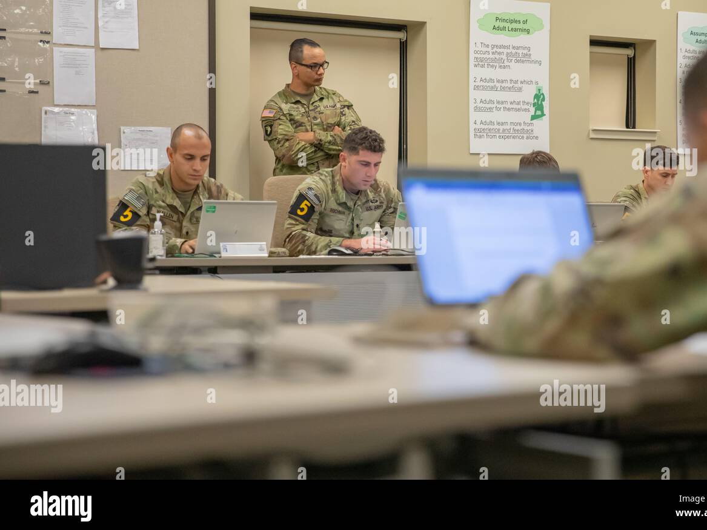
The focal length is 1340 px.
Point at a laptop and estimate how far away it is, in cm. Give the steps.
Location: (493, 228)
Endpoints: (412, 225), (587, 215)
Apparent size = sqrt((587 - 412)^2 + (225 - 215)^2) = 175 px
True size ≈ 33.3 cm
Depth = focal length * true size / apparent size = 1340 * 33.3 / 175 = 255.0 cm
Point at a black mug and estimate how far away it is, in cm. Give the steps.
Location: (125, 258)
Endpoints: (117, 234), (134, 288)
Apparent size = sqrt((134 - 117)^2 + (288 - 234)^2) = 57 px
True size ≈ 12.3 cm
Depth = focal length * true size / apparent size = 1340 * 12.3 / 57 = 289.2 cm
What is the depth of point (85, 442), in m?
1.874
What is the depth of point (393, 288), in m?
4.165
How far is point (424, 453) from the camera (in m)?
2.087
